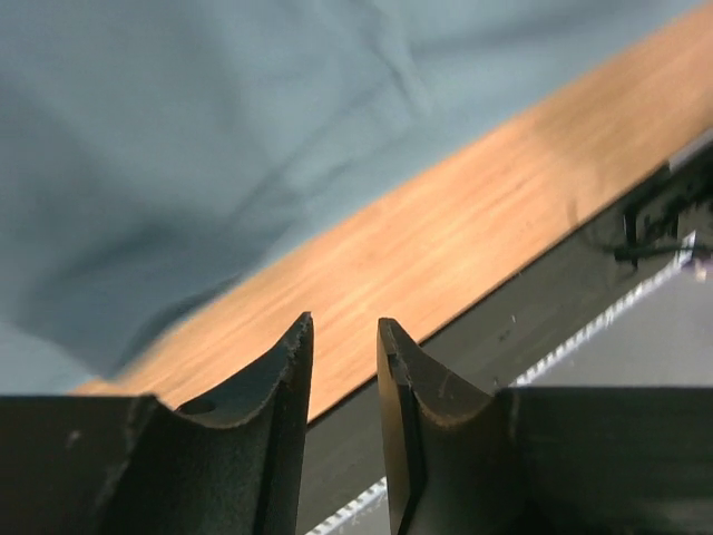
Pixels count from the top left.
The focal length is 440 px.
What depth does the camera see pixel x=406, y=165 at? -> 8.8 in
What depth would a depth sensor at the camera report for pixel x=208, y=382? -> 9.5 in
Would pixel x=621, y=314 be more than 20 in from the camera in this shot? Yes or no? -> no
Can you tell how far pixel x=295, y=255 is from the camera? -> 8.8 in
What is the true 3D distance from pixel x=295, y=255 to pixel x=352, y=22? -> 4.3 in
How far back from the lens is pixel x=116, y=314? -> 7.8 in
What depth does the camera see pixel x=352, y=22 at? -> 7.0 in
